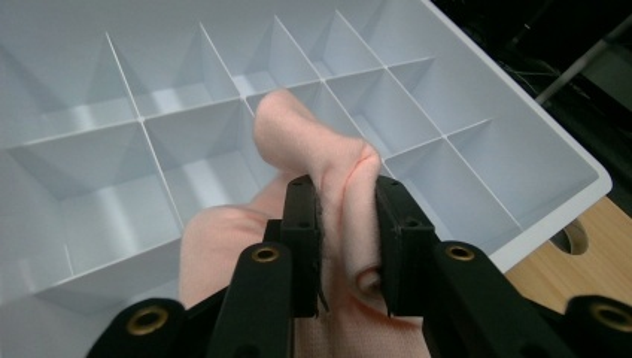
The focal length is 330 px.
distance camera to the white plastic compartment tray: 230 millimeters
